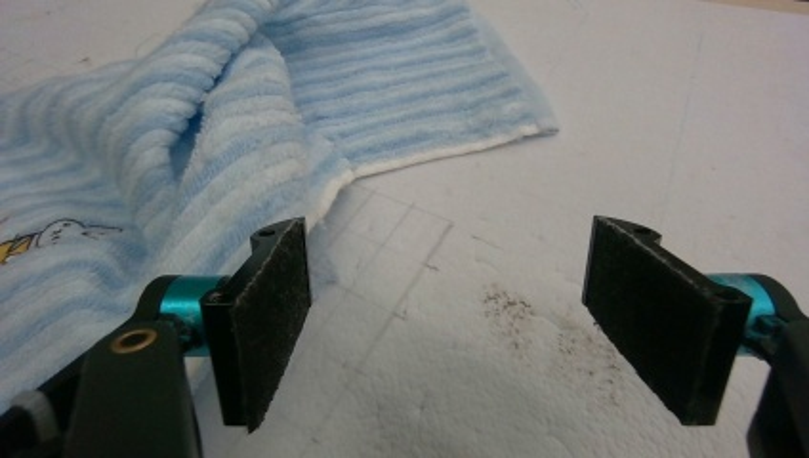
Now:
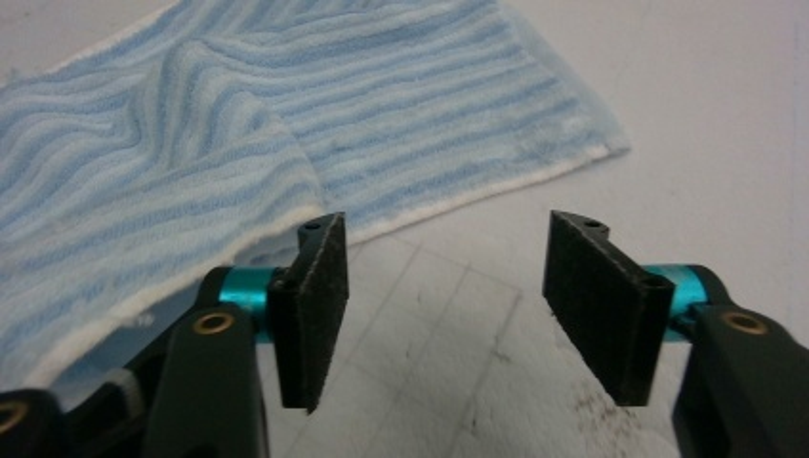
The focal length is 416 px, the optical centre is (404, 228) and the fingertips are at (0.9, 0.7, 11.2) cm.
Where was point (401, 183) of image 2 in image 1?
[364, 144]
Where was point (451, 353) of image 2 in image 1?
[391, 265]
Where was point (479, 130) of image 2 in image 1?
[436, 109]
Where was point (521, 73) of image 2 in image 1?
[479, 67]
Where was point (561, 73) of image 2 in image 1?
[512, 69]
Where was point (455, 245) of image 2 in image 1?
[402, 190]
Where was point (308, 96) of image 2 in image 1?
[299, 77]
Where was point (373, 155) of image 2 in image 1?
[345, 123]
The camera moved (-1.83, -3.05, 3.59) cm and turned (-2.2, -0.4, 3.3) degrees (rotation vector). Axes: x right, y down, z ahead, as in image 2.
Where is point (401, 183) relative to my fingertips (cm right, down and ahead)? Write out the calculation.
Same point in image 1: (364, 144)
Lens distortion: small
With the camera's turn undone = (364, 144) rotated by (2.2, 0.4, -3.3) degrees = (361, 130)
Disparity in y = 130 - 183 = -53 px
Pixels from centre = 130 - 228 = -98 px
Depth = (focal length × move down - pixels from centre × move ahead) / disparity = (416 × (-3.05) - (-98) × 3.59) / (-53) = (-1268.8 - (-351.82)) / (-53) = -916.98 / (-53) = 17.3 cm
Right of the camera = (x - centre x) × depth / focal length = (401 - 404) × 17.3 / 416 = -0.1 cm
Down from the camera = (y - centre y) × depth / focal length = (183 - 228) × 17.3 / 416 = -1.9 cm
Offset = (right, down, depth) - fingertips = (-0.1, -1.9, 17.3) - (0.9, 0.7, 11.2) = (-1.0, -2.6, 6.1) cm
Would the fingertips close on that exact spot? no
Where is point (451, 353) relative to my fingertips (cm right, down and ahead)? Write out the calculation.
Same point in image 1: (391, 265)
Lens distortion: small
With the camera's turn undone = (391, 265) rotated by (2.2, 0.4, -3.3) degrees = (396, 250)
Disparity in y = 250 - 353 = -103 px
Pixels from centre = 250 - 228 = 22 px
Depth = (focal length × move down - pixels from centre × move ahead) / disparity = (416 × (-3.05) - 22 × 3.59) / (-103) = (-1268.8 - 78.98) / (-103) = -1347.78 / (-103) = 13.1 cm
Right of the camera = (x - centre x) × depth / focal length = (451 - 404) × 13.1 / 416 = 1.5 cm
Down from the camera = (y - centre y) × depth / focal length = (353 - 228) × 13.1 / 416 = 3.9 cm
Offset = (right, down, depth) - fingertips = (1.5, 3.9, 13.1) - (0.9, 0.7, 11.2) = (0.6, 3.2, 1.9) cm
Would the fingertips close on that exact spot? no
